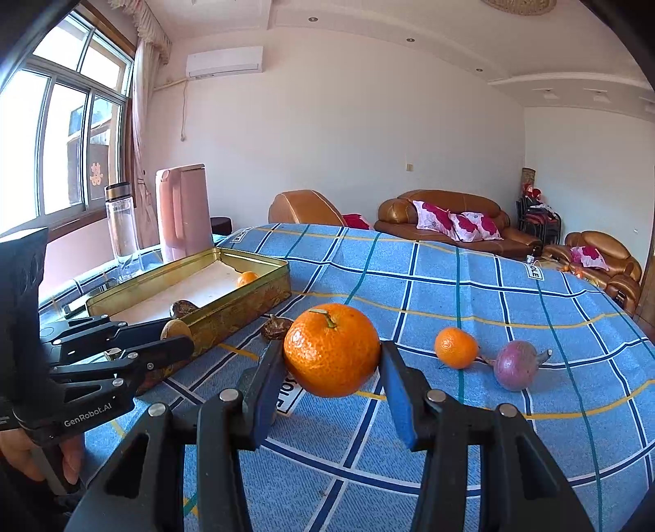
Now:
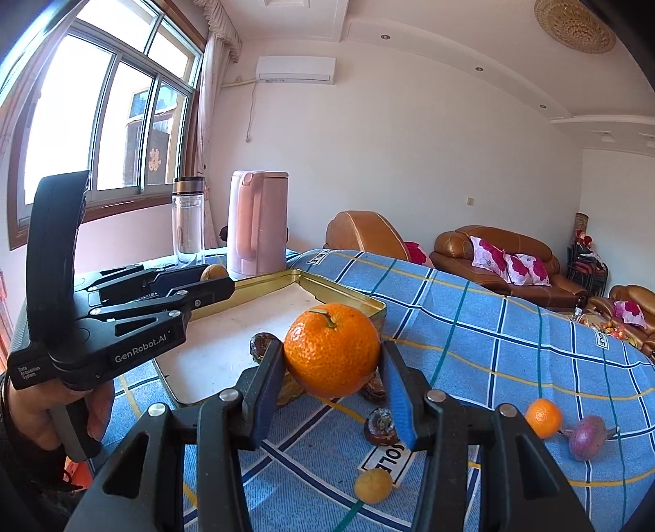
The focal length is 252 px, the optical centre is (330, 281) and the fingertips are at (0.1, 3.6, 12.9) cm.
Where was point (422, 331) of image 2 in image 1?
[330, 282]
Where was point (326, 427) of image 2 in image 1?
[230, 368]
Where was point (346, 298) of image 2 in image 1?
[261, 265]
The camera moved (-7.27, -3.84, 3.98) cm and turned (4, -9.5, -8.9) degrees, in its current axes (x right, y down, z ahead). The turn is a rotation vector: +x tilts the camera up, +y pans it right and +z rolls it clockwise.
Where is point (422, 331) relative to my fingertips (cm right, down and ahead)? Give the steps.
In image 1: (330, 282)
Lens distortion: too large to triangulate
Depth ~ 34.9 cm
Right of the camera ~ 13.5 cm
Down from the camera ~ 7.3 cm
Offset = (right, down, depth) - fingertips = (13.5, 7.3, 34.9) - (0.1, 3.6, 12.9) = (13.4, 3.7, 22.0) cm
Between the fingers? no
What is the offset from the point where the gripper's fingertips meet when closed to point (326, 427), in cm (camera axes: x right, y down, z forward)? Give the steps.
In image 1: (230, 368)
Lens distortion: too large to triangulate
Depth ~ 19.5 cm
Right of the camera ~ -0.4 cm
Down from the camera ~ 12.8 cm
Offset = (right, down, depth) - fingertips = (-0.4, 12.8, 19.5) - (0.1, 3.6, 12.9) = (-0.5, 9.2, 6.6) cm
Between the fingers? no
